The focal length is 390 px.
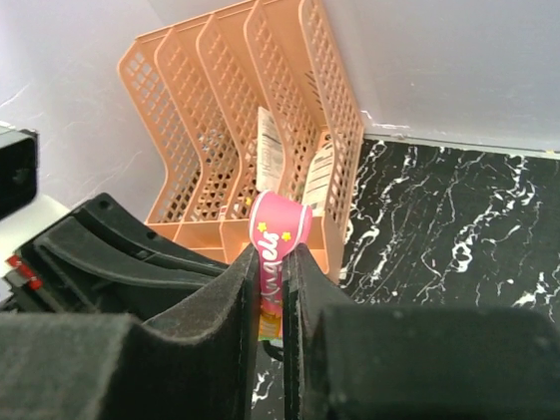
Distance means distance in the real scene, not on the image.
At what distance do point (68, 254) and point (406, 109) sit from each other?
1.849ft

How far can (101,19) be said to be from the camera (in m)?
0.67

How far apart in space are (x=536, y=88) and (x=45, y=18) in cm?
71.6

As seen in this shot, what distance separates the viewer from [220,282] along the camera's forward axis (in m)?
0.10

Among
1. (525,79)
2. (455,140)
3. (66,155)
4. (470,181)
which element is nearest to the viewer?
(525,79)

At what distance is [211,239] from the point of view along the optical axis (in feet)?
2.06

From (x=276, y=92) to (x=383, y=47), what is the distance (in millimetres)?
170

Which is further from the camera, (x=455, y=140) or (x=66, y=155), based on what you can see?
(x=66, y=155)

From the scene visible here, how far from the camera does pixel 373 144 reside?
67.5cm

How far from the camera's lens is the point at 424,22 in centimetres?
50.0

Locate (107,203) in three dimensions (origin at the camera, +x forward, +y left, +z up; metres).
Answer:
(0.229, 0.099, 0.004)

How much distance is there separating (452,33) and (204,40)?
0.34 meters

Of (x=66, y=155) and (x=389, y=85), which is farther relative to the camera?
(x=66, y=155)

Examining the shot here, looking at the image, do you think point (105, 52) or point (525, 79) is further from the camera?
point (105, 52)

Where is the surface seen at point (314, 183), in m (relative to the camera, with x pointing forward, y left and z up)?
(0.632, -0.057, 0.043)

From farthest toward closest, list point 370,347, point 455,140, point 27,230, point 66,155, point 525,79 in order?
point 66,155 → point 455,140 → point 525,79 → point 27,230 → point 370,347

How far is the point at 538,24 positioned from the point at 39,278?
0.53m

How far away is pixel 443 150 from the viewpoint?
1.982 feet

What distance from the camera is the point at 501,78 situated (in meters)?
0.50

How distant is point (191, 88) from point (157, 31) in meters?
0.10

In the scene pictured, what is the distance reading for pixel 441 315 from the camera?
0.03m

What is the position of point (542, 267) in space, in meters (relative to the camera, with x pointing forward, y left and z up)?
(0.444, -0.307, -0.068)

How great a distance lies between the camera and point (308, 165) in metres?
0.68
